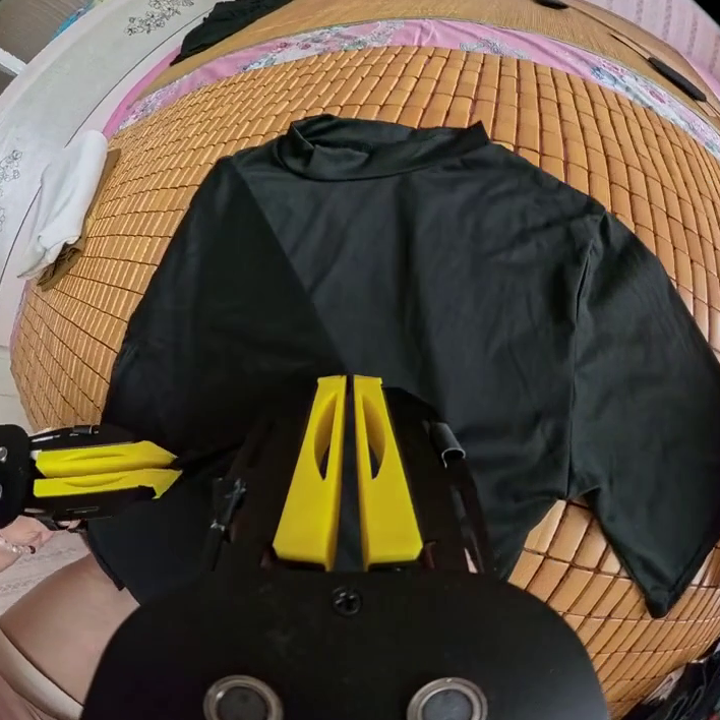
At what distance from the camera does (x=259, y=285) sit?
0.207 m

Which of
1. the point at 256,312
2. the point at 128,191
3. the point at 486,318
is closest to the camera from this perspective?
the point at 486,318

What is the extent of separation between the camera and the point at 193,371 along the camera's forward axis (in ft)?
0.659

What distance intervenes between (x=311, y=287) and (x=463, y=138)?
6.80 inches

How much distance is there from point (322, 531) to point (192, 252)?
10.57 inches

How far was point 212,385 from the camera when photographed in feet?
0.638

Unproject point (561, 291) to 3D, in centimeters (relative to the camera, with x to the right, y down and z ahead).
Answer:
(12.5, -4.4, 14.9)

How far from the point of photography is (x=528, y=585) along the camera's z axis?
124 millimetres

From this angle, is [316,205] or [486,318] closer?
[486,318]

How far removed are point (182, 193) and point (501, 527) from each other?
44.0 centimetres

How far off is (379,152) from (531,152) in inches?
5.01

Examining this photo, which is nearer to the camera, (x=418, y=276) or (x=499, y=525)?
(x=499, y=525)

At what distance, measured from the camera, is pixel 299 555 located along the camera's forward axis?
0.174 ft

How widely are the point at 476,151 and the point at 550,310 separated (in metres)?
0.134

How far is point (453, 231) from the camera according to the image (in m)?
0.175

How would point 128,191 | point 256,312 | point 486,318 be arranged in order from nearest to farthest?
point 486,318, point 256,312, point 128,191

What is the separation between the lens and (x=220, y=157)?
0.269 metres

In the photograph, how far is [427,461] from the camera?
0.078m

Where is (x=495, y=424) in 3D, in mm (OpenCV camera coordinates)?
(77, 35, 147)

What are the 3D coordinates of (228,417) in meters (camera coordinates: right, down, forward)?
(-0.095, 0.041, 0.189)

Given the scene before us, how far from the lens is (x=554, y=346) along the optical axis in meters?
0.146

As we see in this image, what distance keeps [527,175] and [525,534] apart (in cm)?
24.1

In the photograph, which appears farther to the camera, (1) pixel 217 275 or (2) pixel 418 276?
(1) pixel 217 275
